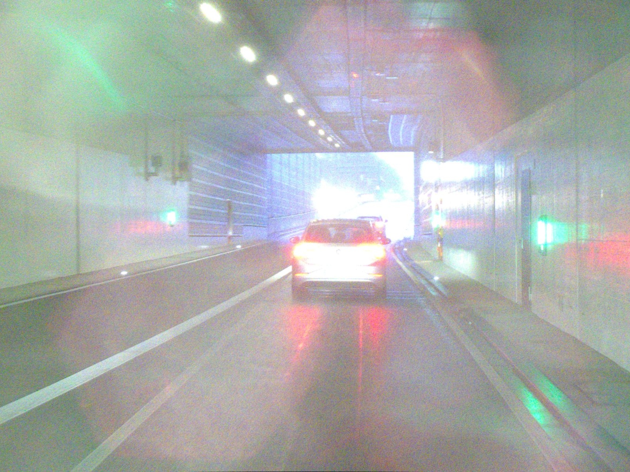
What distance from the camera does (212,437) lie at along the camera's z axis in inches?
360

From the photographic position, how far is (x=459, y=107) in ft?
127

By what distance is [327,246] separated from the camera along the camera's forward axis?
2299 cm

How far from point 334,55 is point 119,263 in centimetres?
873

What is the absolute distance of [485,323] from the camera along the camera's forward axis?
19212 millimetres

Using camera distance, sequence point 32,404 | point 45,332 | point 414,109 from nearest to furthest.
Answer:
point 32,404 → point 45,332 → point 414,109

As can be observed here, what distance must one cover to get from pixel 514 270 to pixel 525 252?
1.55 m

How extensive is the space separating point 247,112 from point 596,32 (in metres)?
31.6

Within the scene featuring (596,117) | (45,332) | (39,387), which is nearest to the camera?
(39,387)

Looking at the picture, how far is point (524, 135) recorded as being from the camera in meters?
22.8

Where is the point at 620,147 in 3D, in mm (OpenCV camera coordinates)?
(3155, -907, 13956)

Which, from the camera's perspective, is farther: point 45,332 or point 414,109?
point 414,109

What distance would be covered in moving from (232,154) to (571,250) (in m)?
40.4

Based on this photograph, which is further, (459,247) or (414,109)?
(414,109)

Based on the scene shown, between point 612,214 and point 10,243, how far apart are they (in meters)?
13.7

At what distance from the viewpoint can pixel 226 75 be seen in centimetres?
3391

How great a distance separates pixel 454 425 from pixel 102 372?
413 centimetres

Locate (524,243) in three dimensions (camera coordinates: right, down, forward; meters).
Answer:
(3.52, 0.12, 22.68)

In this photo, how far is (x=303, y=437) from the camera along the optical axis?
939 cm

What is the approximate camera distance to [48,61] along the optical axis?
2780cm

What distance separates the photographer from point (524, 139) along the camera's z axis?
75.1ft

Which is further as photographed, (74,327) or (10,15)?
(10,15)

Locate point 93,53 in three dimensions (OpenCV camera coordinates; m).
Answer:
(-4.79, -3.93, 29.07)
